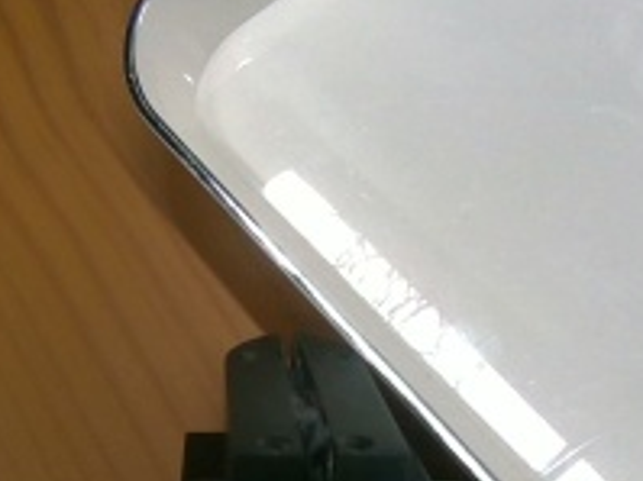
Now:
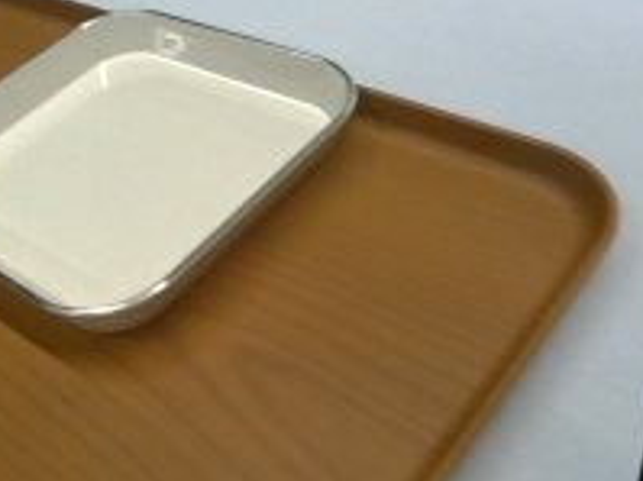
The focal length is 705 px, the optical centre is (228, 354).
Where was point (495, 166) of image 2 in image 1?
out of view
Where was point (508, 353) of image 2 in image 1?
out of view
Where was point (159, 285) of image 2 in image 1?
out of view
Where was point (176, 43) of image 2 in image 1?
out of view
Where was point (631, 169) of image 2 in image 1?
out of view
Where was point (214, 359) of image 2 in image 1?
out of view
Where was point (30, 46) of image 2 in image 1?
out of view
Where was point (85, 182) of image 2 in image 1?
[567, 111]
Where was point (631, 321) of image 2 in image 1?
out of view
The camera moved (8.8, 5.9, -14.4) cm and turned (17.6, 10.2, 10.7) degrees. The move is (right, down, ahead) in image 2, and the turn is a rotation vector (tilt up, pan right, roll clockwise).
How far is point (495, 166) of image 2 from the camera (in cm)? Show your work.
Match in image 1: out of view, so can't triangulate
Estimated depth ~ 24.7 cm
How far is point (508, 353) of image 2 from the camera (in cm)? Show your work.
Match in image 1: out of view, so can't triangulate
Estimated depth ~ 20.4 cm
